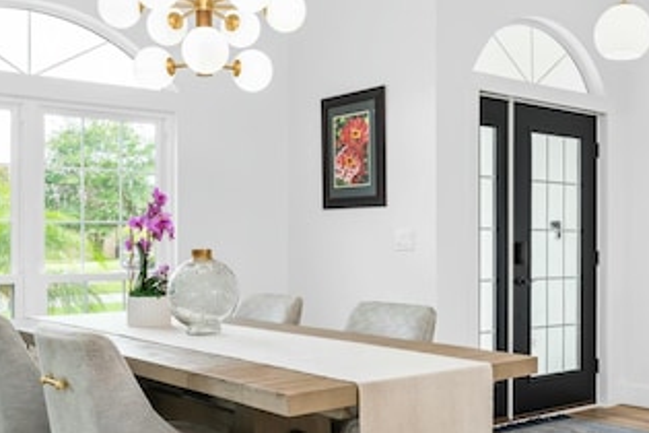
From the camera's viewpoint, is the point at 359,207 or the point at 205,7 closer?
the point at 205,7

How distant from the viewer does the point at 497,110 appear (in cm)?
501

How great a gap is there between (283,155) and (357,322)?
7.33 feet

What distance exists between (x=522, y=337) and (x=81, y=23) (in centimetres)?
311

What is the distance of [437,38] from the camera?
4.56 meters

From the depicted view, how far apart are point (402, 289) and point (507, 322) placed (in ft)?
2.40

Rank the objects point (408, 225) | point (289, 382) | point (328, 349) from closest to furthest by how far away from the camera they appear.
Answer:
point (289, 382) < point (328, 349) < point (408, 225)

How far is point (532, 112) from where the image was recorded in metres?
5.22

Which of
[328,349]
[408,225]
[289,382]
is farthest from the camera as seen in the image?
[408,225]

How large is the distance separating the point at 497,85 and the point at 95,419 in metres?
3.25

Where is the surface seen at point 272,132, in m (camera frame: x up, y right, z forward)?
(0.53, -0.32, 5.57)

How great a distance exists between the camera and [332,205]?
5.23m

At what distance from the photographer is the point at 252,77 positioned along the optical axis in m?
3.27

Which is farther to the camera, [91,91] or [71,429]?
[91,91]

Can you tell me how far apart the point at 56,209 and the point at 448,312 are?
220cm

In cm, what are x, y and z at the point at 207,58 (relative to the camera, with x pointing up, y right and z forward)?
(51, -38, 284)

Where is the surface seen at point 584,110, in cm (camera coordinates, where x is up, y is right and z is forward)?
(67, 165, 547)

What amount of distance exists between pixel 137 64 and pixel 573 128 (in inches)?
124

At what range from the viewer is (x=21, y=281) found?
15.2 feet

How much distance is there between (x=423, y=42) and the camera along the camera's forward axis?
4.62 meters

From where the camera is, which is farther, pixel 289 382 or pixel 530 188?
pixel 530 188

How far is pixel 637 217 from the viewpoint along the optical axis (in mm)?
5558

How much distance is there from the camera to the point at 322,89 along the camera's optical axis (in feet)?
17.5
